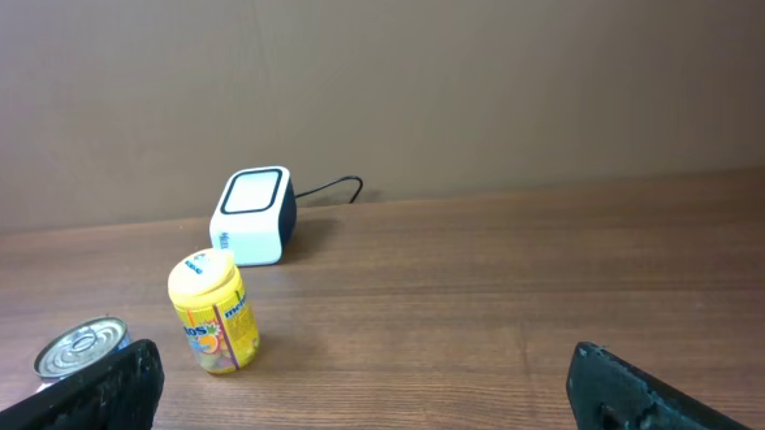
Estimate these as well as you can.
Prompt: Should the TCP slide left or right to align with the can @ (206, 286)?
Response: left

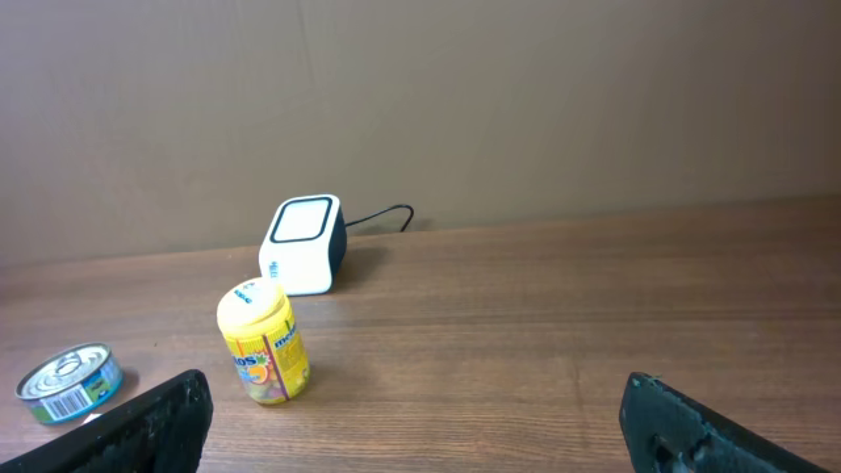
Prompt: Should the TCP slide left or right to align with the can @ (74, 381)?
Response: left

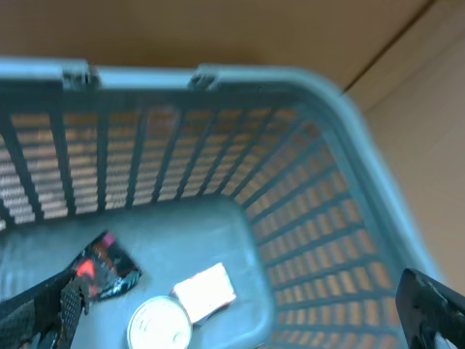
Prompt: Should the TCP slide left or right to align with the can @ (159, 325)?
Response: left

